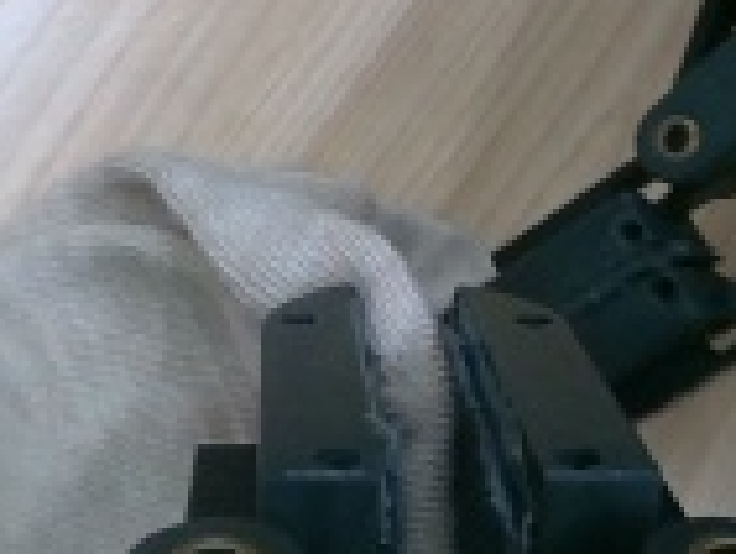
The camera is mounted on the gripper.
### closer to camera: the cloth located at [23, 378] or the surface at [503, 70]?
cloth located at [23, 378]

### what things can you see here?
pale fabric, dark gripper parts, wood-grain surface

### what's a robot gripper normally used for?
it's used to grab, hold and move objects.

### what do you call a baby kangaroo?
a joey

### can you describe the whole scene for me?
a pale, ribbed piece of fabric is bunched up, with part of it between two dark gripper jaws. another dark mechanical part sits off to the right. underneath is a light surface with a wood-grain look.

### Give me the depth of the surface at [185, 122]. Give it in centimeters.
17.4

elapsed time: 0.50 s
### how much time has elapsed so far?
0.50 s has elapsed.

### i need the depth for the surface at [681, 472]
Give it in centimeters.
17.3

